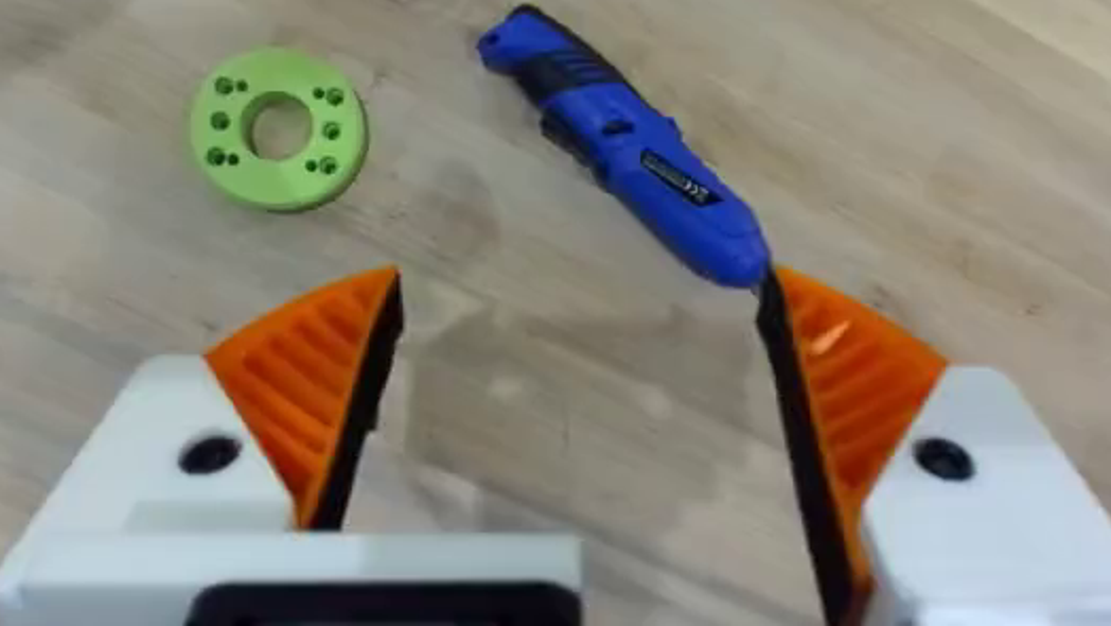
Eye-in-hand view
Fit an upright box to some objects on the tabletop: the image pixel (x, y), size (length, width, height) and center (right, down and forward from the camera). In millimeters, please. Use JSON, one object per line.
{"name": "green plastic ring", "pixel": [223, 111], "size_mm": [90, 84, 20], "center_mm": [-148, -97, 416]}
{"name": "blue utility knife", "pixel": [586, 105], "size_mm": [197, 49, 44], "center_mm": [41, -89, 431]}

